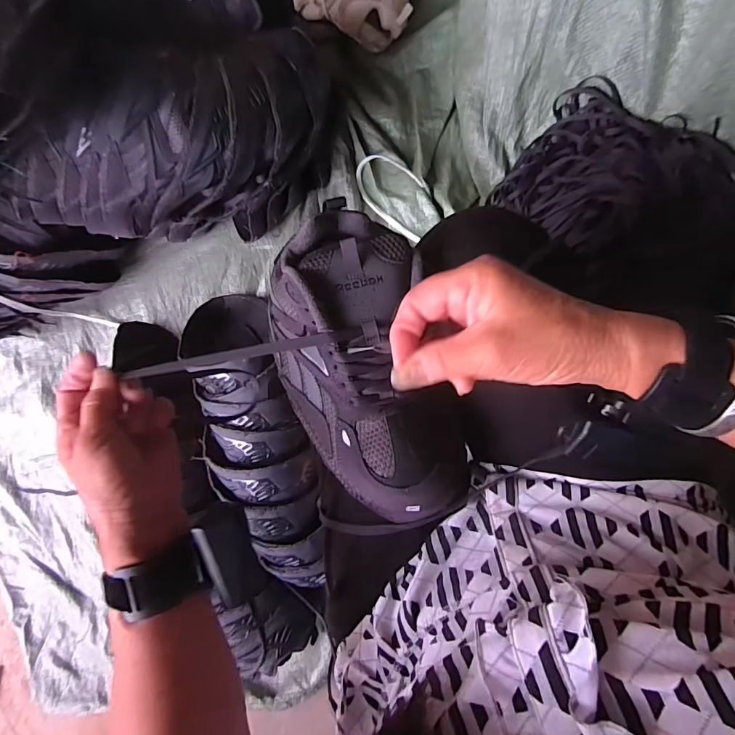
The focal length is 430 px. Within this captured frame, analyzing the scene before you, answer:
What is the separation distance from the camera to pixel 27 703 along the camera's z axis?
0.830 meters

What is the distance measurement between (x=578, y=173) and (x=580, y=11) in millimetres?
206

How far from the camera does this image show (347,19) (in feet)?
2.287

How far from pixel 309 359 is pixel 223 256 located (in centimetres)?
56.5

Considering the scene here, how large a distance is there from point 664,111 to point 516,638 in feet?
2.247

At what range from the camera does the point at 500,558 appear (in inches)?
12.32

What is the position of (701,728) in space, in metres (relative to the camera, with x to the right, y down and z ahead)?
(0.143, 0.154, 0.184)

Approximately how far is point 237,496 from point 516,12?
0.793 meters

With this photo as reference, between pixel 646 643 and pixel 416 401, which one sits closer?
pixel 646 643

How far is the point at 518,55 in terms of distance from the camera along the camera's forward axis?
63.5 centimetres

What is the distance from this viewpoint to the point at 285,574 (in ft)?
2.107

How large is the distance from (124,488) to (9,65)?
15.24 inches

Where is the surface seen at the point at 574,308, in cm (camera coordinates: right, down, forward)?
(10.5, -3.0, 22.0)

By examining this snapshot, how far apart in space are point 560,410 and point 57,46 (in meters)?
0.562

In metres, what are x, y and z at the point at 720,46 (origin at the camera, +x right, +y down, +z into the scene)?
(0.417, -0.379, 0.510)

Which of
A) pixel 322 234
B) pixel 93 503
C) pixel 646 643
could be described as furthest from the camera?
pixel 322 234

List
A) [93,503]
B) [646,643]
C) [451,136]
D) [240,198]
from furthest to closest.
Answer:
[451,136] → [240,198] → [93,503] → [646,643]

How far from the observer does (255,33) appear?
0.546 metres

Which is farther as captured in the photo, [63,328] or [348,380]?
[63,328]

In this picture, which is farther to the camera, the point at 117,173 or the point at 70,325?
the point at 70,325

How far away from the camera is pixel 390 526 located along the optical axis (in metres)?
0.352

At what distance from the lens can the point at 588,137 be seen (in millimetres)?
625

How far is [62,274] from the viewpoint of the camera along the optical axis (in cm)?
71.8
